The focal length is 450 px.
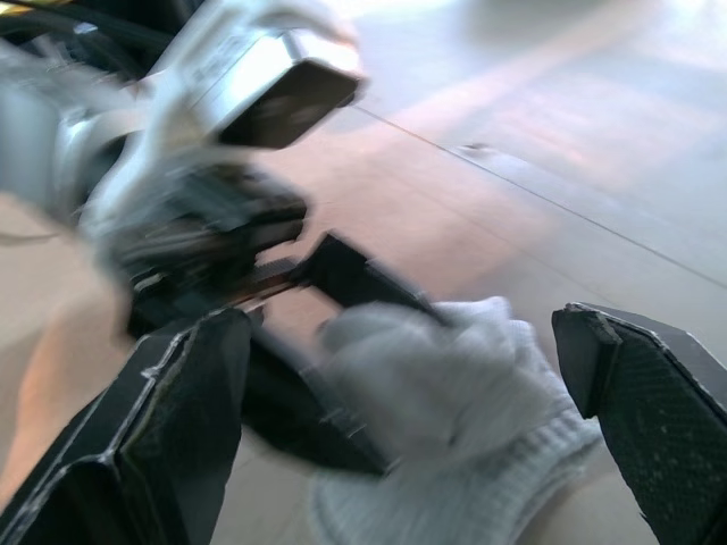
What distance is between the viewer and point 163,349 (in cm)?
7.1

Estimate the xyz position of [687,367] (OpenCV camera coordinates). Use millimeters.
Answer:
(48, 14, 65)

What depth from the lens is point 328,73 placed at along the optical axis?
4.59 inches

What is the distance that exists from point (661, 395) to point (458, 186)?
18.9cm

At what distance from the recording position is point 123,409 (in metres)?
0.06

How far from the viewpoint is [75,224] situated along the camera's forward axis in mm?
163

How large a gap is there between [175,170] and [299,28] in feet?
0.20

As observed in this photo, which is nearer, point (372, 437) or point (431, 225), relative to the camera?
point (372, 437)

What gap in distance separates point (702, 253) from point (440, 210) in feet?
0.38

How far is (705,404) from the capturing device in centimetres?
6.1

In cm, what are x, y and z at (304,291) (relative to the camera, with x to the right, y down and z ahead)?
(-2.9, 1.0, 21.8)

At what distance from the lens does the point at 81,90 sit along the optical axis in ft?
0.54

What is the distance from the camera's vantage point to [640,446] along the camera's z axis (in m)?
0.07

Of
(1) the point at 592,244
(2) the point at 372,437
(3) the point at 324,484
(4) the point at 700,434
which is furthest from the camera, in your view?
(1) the point at 592,244

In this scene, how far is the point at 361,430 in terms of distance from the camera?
109 millimetres

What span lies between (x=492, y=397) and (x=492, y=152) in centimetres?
17.4

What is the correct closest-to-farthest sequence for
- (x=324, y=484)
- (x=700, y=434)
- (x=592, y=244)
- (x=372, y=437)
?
1. (x=700, y=434)
2. (x=372, y=437)
3. (x=324, y=484)
4. (x=592, y=244)

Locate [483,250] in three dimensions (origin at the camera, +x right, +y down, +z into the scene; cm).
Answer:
(5.6, -0.9, 20.8)

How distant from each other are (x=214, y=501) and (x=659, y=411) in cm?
7.3

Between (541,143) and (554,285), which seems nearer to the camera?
(554,285)

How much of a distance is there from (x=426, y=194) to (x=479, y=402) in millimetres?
147

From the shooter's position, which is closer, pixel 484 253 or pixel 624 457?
pixel 624 457

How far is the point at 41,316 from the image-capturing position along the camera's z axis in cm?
26.8
